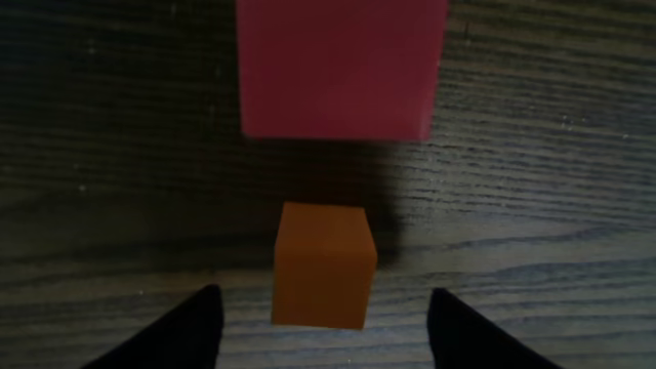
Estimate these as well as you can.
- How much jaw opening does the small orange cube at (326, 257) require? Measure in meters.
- 0.025 meters
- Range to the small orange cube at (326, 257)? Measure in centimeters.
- 8.2 centimeters
